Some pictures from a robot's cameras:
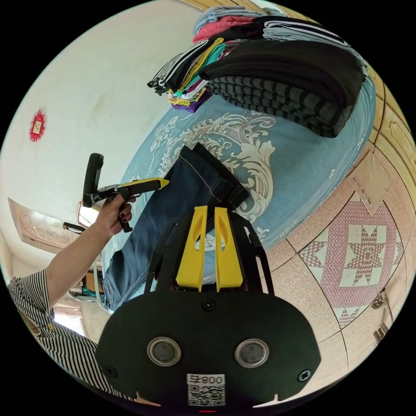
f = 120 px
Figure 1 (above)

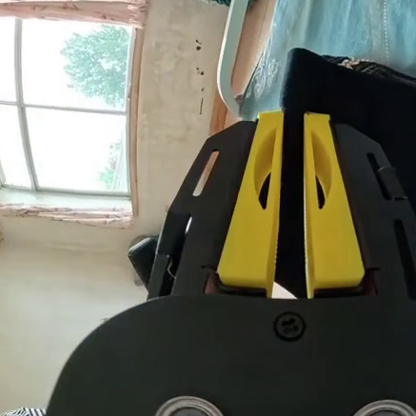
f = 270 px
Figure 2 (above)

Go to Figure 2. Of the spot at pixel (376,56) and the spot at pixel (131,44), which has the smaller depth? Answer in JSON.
{"answer": "spot at pixel (376,56)"}
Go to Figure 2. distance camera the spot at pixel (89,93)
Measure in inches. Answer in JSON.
{"answer_in": 113.7}
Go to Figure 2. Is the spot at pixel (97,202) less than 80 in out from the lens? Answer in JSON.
{"answer": false}
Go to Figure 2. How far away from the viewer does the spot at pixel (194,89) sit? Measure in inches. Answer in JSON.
{"answer_in": 110.3}
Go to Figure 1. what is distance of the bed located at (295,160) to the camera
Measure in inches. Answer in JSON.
{"answer_in": 6.1}
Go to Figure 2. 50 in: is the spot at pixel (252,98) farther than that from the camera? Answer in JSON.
{"answer": false}
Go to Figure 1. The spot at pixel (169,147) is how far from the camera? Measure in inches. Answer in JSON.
{"answer_in": 17.3}
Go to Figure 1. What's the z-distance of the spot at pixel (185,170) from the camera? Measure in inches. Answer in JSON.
{"answer_in": 11.2}
